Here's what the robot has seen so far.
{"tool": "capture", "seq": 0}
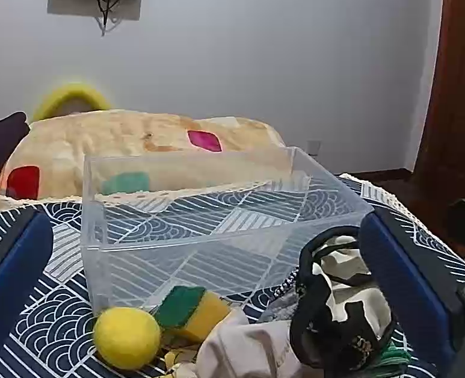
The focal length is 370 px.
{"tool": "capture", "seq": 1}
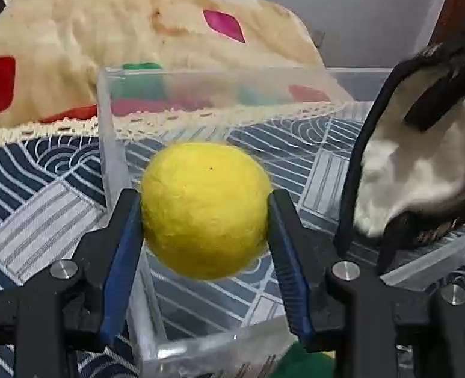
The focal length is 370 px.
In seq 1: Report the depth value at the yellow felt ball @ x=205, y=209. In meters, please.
0.11m
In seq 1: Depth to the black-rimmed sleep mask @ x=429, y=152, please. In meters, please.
0.19m
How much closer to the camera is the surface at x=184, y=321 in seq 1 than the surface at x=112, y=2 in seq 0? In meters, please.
1.21m
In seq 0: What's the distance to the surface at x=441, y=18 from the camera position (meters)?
1.99m
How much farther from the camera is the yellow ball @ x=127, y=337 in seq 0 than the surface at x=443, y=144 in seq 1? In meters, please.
0.05m
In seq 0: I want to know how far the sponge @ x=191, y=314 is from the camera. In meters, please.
0.23m
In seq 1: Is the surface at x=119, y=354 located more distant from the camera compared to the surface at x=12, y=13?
no
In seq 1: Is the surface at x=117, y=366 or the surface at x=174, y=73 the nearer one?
the surface at x=117, y=366
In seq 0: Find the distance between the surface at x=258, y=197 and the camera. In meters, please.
0.49m
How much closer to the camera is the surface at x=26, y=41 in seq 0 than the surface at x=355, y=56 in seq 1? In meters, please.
0.68m
